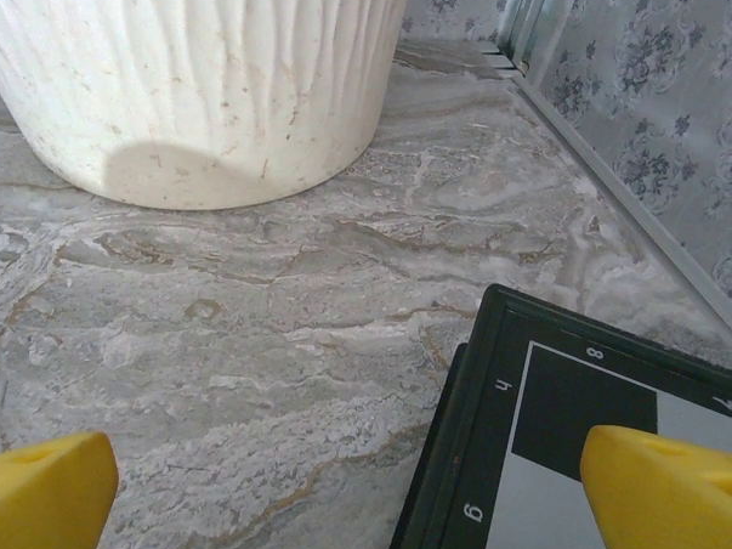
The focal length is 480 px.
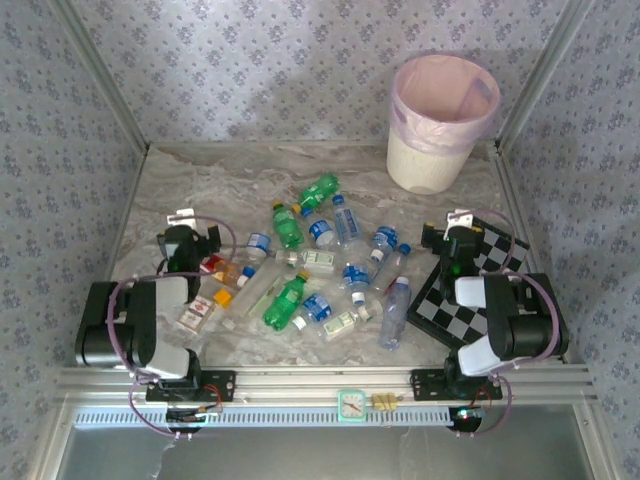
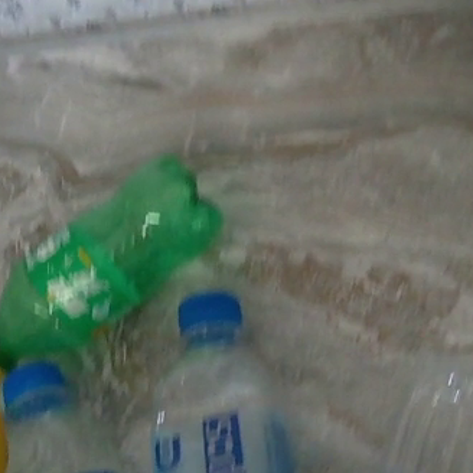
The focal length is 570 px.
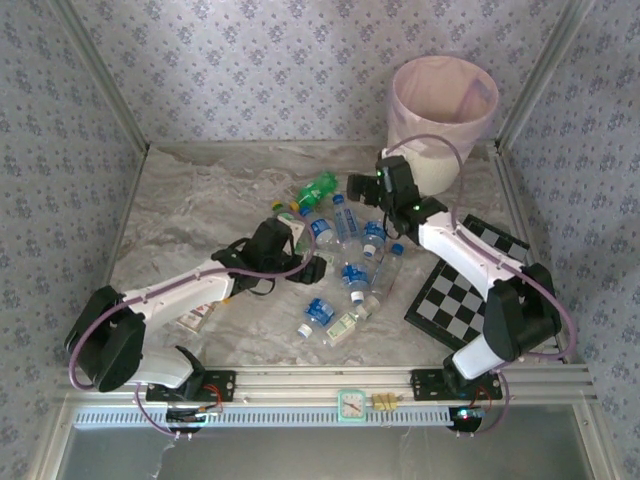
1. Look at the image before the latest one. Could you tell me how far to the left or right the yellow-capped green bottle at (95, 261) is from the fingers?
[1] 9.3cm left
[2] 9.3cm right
[1]
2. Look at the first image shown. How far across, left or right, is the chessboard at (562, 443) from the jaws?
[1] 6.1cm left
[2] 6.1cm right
[2]
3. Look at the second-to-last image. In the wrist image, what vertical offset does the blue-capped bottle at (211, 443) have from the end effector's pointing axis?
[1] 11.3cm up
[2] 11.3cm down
[2]
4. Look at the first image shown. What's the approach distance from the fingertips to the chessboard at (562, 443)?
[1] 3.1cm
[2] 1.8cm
[1]
